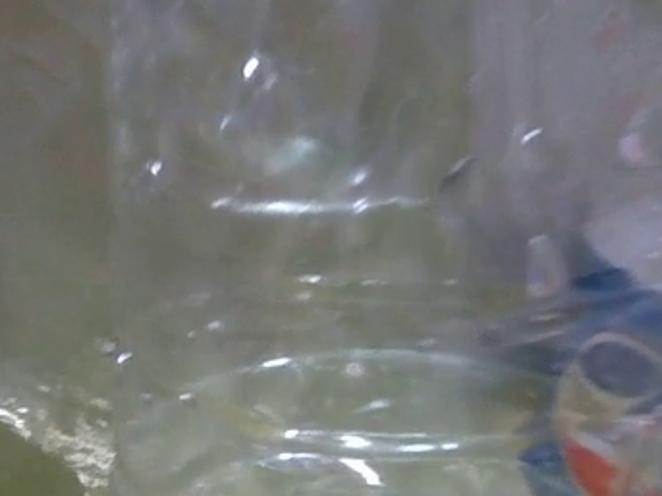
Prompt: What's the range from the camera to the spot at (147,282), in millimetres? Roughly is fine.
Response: approximately 90 millimetres

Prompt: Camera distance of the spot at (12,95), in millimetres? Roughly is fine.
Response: approximately 78 millimetres

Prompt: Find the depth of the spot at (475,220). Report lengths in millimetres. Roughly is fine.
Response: approximately 111 millimetres

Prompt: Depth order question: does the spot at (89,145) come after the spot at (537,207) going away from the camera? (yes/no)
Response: no

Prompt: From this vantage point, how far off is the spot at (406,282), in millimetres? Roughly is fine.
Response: approximately 107 millimetres

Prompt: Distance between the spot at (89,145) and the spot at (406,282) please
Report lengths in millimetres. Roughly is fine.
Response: approximately 46 millimetres

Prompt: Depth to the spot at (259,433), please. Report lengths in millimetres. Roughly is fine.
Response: approximately 104 millimetres

